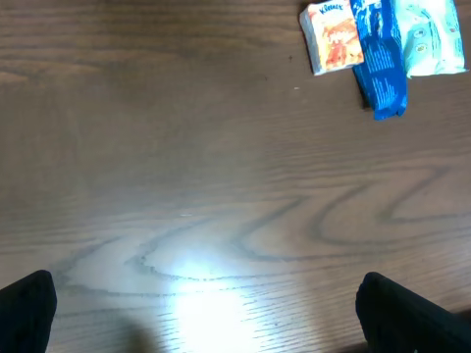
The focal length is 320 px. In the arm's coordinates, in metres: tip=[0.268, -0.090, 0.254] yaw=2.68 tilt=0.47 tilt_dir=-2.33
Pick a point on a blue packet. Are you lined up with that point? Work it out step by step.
Blue packet: pixel (380, 74)
Spot straight below the gripper: (167, 203)
Error right in the image ≈ 0.240 m
Error up in the image ≈ 0.153 m
Image right, in the arm's axes = (cos(yaw), sin(yaw)) = (cos(2.68), sin(2.68)) = (-0.895, 0.445)
Image up, in the arm's axes = (-sin(yaw), cos(yaw)) = (-0.445, -0.895)
Move = error right × image right + error up × image up = 0.240 × (-0.895, 0.445) + 0.153 × (-0.445, -0.895) = (-0.283, -0.030) m
Goal = tip + move = (0.268, -0.090) + (-0.283, -0.030) = (-0.015, -0.120) m
Length of the move = √((-0.283)² + (-0.030)²) = 0.285 m
Lined up (within 0.02 m)? 0.285 ≥ 0.02, so no
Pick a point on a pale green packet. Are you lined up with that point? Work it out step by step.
Pale green packet: pixel (425, 16)
Spot straight below the gripper: (167, 203)
Error right in the image ≈ 0.299 m
Error up in the image ≈ 0.226 m
Image right, in the arm's axes = (cos(yaw), sin(yaw)) = (cos(2.68), sin(2.68)) = (-0.895, 0.445)
Image up, in the arm's axes = (-sin(yaw), cos(yaw)) = (-0.445, -0.895)
Move = error right × image right + error up × image up = 0.299 × (-0.895, 0.445) + 0.226 × (-0.445, -0.895) = (-0.368, -0.069) m
Goal = tip + move = (0.268, -0.090) + (-0.368, -0.069) = (-0.100, -0.159) m
Length of the move = √((-0.368)² + (-0.069)²) = 0.374 m
Lined up (within 0.02 m)? 0.374 ≥ 0.02, so no
